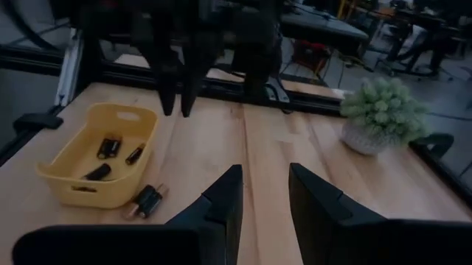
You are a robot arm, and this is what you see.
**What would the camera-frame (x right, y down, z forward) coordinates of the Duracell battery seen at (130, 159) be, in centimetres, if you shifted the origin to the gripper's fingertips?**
(-16.8, 2.0, 24.0)

